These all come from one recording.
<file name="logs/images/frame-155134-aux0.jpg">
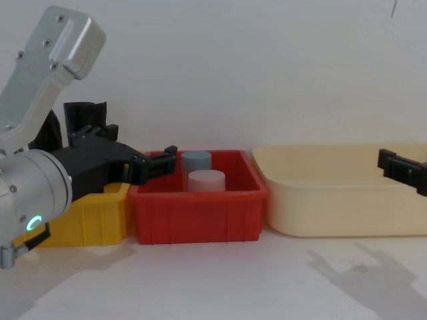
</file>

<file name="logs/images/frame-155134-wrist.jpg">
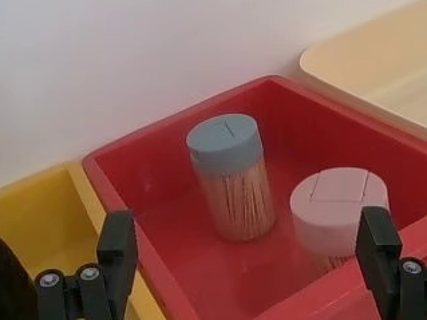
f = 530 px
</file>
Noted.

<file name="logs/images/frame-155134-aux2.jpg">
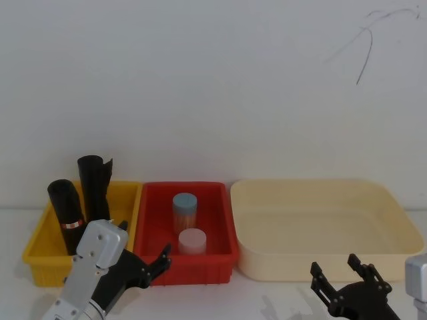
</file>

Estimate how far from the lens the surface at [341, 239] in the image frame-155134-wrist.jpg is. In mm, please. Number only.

285

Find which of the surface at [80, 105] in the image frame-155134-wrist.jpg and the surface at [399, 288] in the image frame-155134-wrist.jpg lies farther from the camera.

surface at [80, 105] in the image frame-155134-wrist.jpg

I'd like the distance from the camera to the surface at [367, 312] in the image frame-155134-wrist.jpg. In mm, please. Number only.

265

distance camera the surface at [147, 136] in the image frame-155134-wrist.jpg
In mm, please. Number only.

434

